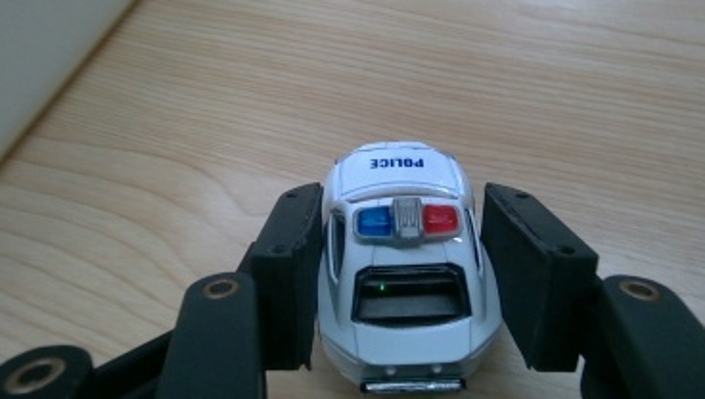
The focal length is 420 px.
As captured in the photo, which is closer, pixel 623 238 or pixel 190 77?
pixel 623 238

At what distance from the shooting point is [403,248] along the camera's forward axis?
79 millimetres

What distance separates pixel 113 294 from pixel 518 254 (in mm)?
123

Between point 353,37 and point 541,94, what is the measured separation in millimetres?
75

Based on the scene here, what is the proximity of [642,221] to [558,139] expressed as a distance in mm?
35

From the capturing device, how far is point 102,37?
0.604 ft

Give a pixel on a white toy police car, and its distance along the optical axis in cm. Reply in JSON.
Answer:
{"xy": [397, 242], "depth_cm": 7.8}

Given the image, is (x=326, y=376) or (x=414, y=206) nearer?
(x=414, y=206)

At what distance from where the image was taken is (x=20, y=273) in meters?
0.143

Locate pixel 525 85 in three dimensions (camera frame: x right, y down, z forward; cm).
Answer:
(6.1, -4.0, 14.4)

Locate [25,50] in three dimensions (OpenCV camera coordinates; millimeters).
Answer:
(-121, -55, 157)

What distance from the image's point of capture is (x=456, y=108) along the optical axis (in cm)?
14.4

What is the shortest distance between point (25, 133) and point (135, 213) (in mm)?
69

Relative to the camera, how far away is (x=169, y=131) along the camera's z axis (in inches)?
6.28

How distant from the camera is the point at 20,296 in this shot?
5.49 inches

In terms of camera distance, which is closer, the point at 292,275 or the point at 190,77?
the point at 292,275

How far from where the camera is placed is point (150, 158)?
0.156 meters

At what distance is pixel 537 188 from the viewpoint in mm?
127
